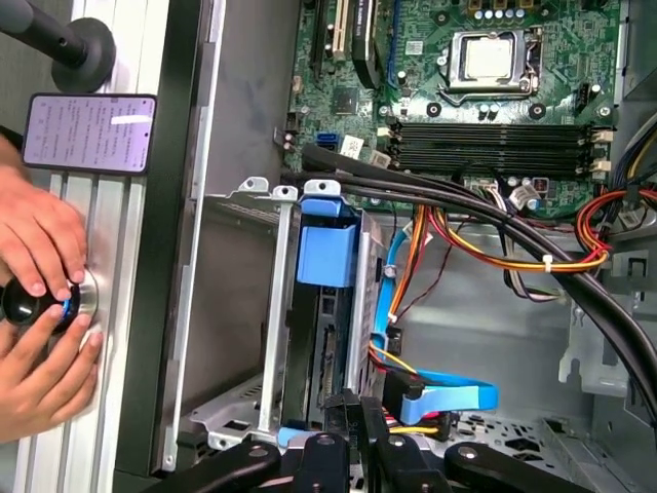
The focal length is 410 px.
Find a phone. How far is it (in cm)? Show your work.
Position in the image: (90, 133)
Edge pixels: (87, 170), (91, 94)
Size in pixels = √((91 - 87)² + (170 - 94)²) = 76 px
True size ≈ 7.8 cm
Depth = focal length · true size / size in pixels = 410 · 7.8 / 76 = 42.1 cm
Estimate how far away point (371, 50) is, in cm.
26.8
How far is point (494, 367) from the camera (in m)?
0.310
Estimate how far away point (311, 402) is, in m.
0.187
